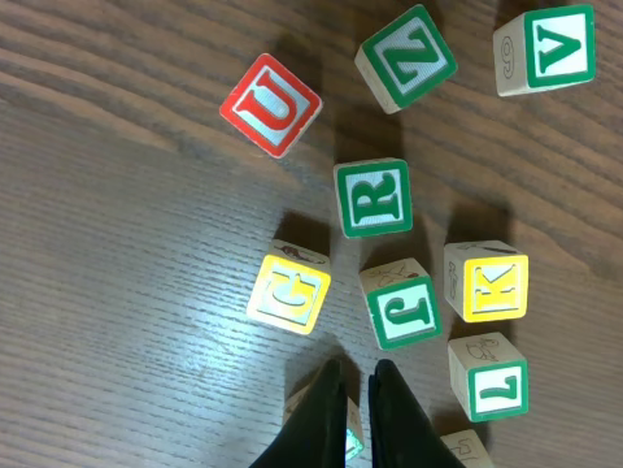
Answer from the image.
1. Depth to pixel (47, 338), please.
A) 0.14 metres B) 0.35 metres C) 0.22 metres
C) 0.22 metres
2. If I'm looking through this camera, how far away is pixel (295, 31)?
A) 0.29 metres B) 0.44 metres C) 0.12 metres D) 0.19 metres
D) 0.19 metres
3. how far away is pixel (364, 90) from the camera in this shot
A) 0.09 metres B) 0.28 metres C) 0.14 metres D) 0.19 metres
D) 0.19 metres
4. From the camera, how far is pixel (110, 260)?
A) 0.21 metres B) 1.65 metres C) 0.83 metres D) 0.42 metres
A) 0.21 metres
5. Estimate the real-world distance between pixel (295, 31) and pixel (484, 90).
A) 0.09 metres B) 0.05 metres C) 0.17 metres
A) 0.09 metres
